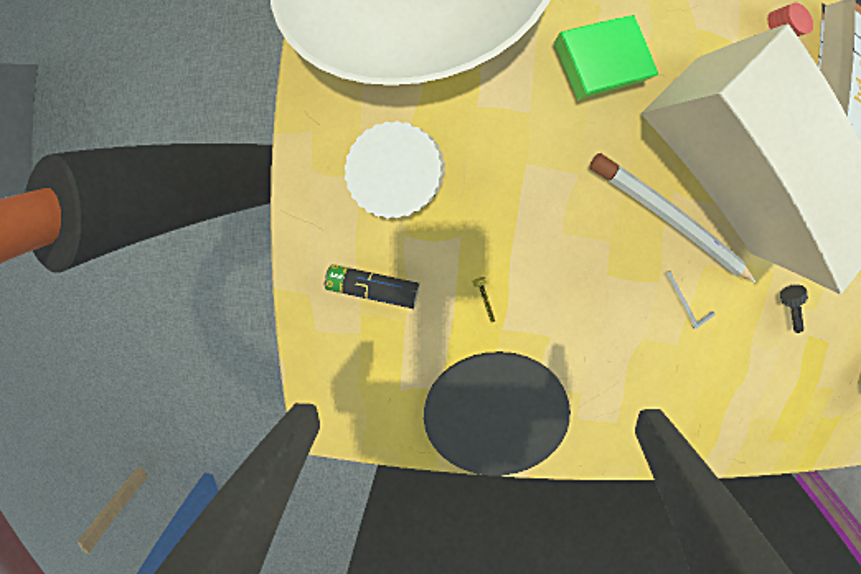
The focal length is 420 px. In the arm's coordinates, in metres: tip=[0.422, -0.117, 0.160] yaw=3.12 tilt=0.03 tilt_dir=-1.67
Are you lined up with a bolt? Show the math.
Bolt: at (480, 284)
Where the gripper would land: (479, 289)
Error right in the picture ≈ 0.001 m
Error up in the picture ≈ 0.004 m
Picture right, in the arm's axes = (cos(yaw), sin(yaw)) = (cos(3.12), sin(3.12)) = (-1.000, 0.022)
Picture up, in the arm's axes = (-sin(yaw), cos(yaw)) = (-0.022, -1.000)
Move = error right * picture right + error up * picture up = 0.001 * (-1.000, 0.022) + 0.004 * (-0.022, -1.000) = (-0.001, -0.004) m
Target = tip + move = (0.422, -0.117) + (-0.001, -0.004) = (0.421, -0.121) m
Length of the move = sqrt((-0.001)^2 + (-0.004)^2) = 0.004 m
Lined up (within 0.02 m)? 0.004 < 0.02, so yes
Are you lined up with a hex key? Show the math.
Hex key: at (685, 304)
Where the gripper would land: (479, 289)
Error right in the picture ≈ 0.120 m
Error up in the picture ≈ -0.003 m
Picture right, in the arm's axes = (cos(yaw), sin(yaw)) = (cos(3.12), sin(3.12)) = (-1.000, 0.022)
Picture up, in the arm's axes = (-sin(yaw), cos(yaw)) = (-0.022, -1.000)
Move = error right * picture right + error up * picture up = 0.120 * (-1.000, 0.022) + (-0.003) * (-0.022, -1.000) = (-0.120, 0.006) m
Target = tip + move = (0.422, -0.117) + (-0.120, 0.006) = (0.302, -0.111) m
Length of the move = sqrt((-0.120)^2 + 0.006^2) = 0.120 m
Lined up (within 0.02 m)? 0.120 >= 0.02, so no
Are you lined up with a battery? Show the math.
Battery: at (371, 286)
Where the gripper would land: (479, 289)
Error right in the picture ≈ -0.056 m
Error up in the picture ≈ 0.005 m
Picture right, in the arm's axes = (cos(yaw), sin(yaw)) = (cos(3.12), sin(3.12)) = (-1.000, 0.022)
Picture up, in the arm's axes = (-sin(yaw), cos(yaw)) = (-0.022, -1.000)
Move = error right * picture right + error up * picture up = -0.056 * (-1.000, 0.022) + 0.005 * (-0.022, -1.000) = (0.056, -0.006) m
Target = tip + move = (0.422, -0.117) + (0.056, -0.006) = (0.478, -0.123) m
Length of the move = sqrt(0.056^2 + (-0.006)^2) = 0.056 m
Lined up (within 0.02 m)? 0.056 >= 0.02, so no
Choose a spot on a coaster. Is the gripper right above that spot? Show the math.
Coaster: at (497, 413)
Where the gripper would land: (479, 289)
Error right in the picture ≈ 0.012 m
Error up in the picture ≈ -0.077 m
Picture right, in the arm's axes = (cos(yaw), sin(yaw)) = (cos(3.12), sin(3.12)) = (-1.000, 0.022)
Picture up, in the arm's axes = (-sin(yaw), cos(yaw)) = (-0.022, -1.000)
Move = error right * picture right + error up * picture up = 0.012 * (-1.000, 0.022) + (-0.077) * (-0.022, -1.000) = (-0.010, 0.077) m
Target = tip + move = (0.422, -0.117) + (-0.010, 0.077) = (0.412, -0.040) m
Length of the move = sqrt((-0.010)^2 + 0.077^2) = 0.078 m
Lined up (within 0.02 m)? 0.078 >= 0.02, so no
